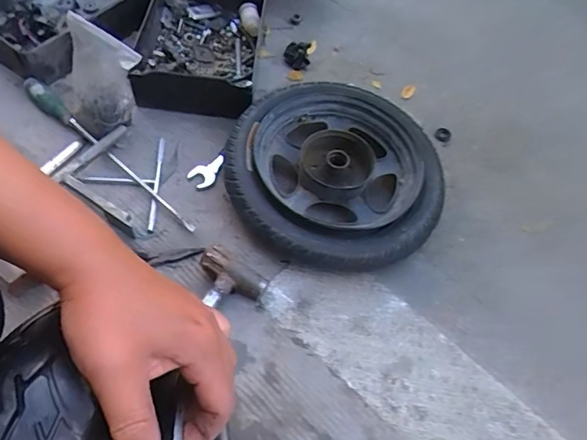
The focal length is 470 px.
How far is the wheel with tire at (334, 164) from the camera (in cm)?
74.3
